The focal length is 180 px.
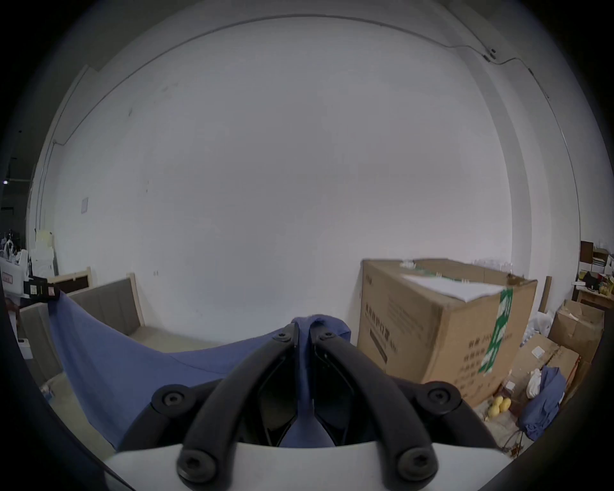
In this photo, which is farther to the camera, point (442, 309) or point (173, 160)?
point (173, 160)

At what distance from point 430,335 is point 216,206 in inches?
40.70

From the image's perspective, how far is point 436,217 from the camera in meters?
0.866

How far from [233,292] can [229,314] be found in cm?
14.4

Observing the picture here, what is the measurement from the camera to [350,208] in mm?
874

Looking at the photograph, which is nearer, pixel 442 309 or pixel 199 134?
pixel 442 309

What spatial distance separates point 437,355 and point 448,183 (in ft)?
3.337

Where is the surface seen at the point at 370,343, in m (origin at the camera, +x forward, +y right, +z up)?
(0.686, 0.276, -0.420)

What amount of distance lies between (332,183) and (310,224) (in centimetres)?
23.8

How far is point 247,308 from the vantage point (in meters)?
0.918

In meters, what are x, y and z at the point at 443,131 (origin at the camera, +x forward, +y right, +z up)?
(0.807, 0.893, 0.753)

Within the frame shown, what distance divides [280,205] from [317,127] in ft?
1.552

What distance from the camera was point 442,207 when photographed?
86.0cm

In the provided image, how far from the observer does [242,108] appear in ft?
2.734

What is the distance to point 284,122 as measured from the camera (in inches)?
33.06

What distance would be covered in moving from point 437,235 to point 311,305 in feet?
2.678

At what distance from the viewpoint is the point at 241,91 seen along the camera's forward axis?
822 mm

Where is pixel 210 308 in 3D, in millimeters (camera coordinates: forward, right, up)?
(923, -564, -366)

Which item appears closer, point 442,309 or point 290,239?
point 442,309

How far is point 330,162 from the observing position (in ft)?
2.808

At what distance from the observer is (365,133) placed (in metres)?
0.835
